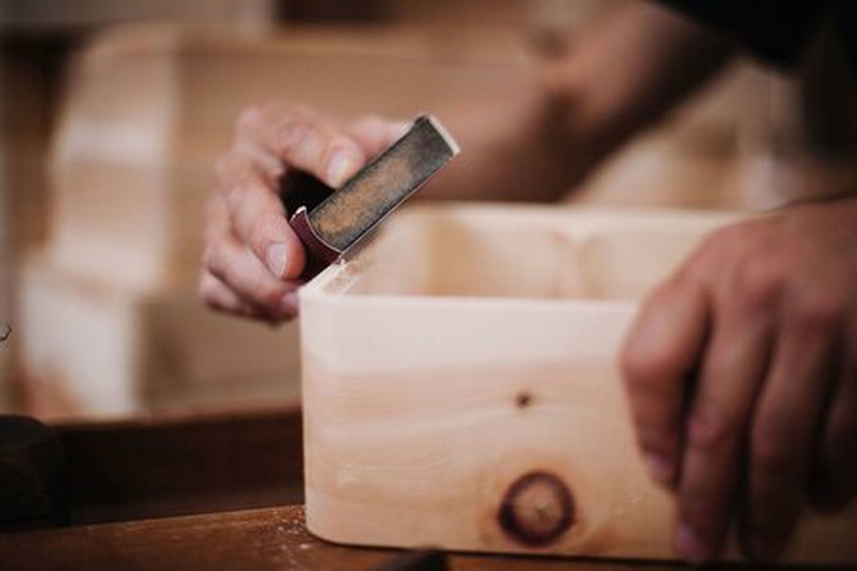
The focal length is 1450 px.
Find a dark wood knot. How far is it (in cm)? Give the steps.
Position in the image: (536, 509)
Edge pixels: (511, 537), (562, 482)
Span in pixels = √((562 - 511)² + (537 - 482)²) = 75 px
Physical span ≈ 2.4 cm
Depth = focal length · physical span / span in pixels = 1450 · 2.4 / 75 = 46.4 cm
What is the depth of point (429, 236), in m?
0.652
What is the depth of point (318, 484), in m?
0.469
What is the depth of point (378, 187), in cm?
45.0
